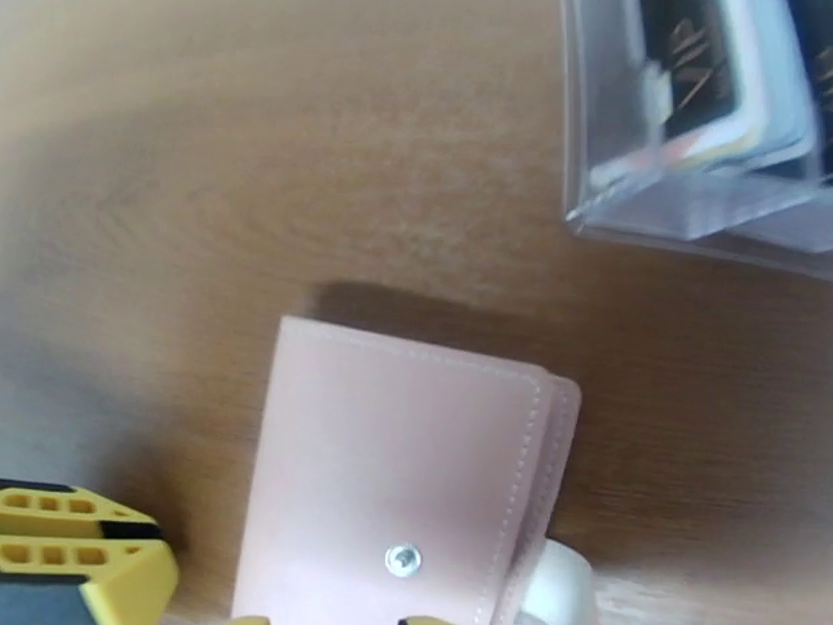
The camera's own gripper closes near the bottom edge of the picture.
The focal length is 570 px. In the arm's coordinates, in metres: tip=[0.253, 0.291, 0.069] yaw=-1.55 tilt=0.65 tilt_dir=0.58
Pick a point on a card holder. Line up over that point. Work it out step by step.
Card holder: pixel (409, 460)
Spot straight below the gripper: (433, 553)
Offset right in the picture ≈ -0.007 m
Offset up in the picture ≈ 0.023 m
Picture right, in the arm's axes = (cos(yaw), sin(yaw)) = (cos(-1.55), sin(-1.55)) = (0.021, -1.000)
Picture up, in the arm's axes = (-sin(yaw), cos(yaw)) = (1.000, 0.021)
Move = offset right × picture right + offset up × picture up = -0.007 × (0.021, -1.000) + 0.023 × (1.000, 0.021) = (0.023, 0.007) m
Goal = tip + move = (0.253, 0.291) + (0.023, 0.007) = (0.276, 0.298) m
Length of the move = √(0.023² + 0.007²) = 0.024 m
Already lined up (within 0.02 m)? 0.024 ≥ 0.02, so no
